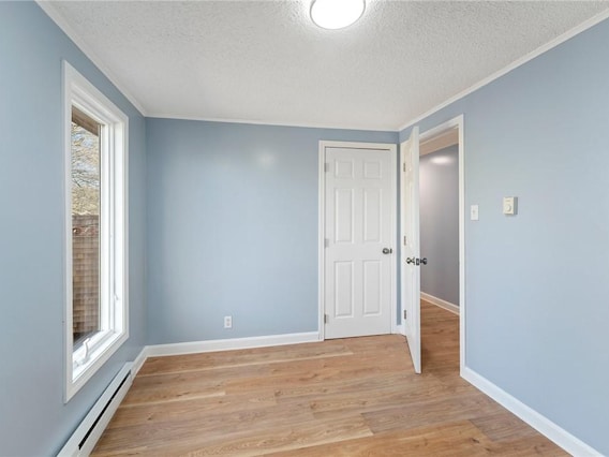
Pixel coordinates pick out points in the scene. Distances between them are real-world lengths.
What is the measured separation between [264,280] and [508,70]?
8.55ft

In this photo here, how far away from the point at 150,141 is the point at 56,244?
163 centimetres

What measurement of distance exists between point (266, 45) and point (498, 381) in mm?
2752

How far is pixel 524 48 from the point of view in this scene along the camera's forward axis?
174 centimetres

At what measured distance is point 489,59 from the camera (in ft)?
6.02

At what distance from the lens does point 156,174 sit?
2.62m

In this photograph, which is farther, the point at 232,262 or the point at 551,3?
the point at 232,262

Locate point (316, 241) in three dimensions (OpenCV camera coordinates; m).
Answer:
(0.12, 0.15, 3.00)

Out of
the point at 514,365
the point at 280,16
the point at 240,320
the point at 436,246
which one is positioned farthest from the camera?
the point at 436,246

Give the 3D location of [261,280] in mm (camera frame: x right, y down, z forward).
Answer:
(-468, 547, 2867)

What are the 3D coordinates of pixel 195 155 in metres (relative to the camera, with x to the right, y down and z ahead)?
(-1.10, -0.74, 2.69)

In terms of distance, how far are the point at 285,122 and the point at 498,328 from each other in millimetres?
2559

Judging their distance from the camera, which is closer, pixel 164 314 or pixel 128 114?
pixel 128 114

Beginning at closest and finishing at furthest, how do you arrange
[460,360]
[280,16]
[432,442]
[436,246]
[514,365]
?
[280,16], [432,442], [514,365], [460,360], [436,246]

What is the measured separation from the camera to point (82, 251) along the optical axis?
1.73 meters

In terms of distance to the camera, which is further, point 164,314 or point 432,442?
point 164,314

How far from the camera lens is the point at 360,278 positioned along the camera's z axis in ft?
10.3

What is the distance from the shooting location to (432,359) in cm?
266

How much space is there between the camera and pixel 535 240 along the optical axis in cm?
181

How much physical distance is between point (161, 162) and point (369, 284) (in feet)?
8.41

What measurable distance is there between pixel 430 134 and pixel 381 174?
66cm

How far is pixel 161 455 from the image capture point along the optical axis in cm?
149

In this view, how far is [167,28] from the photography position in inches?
55.8
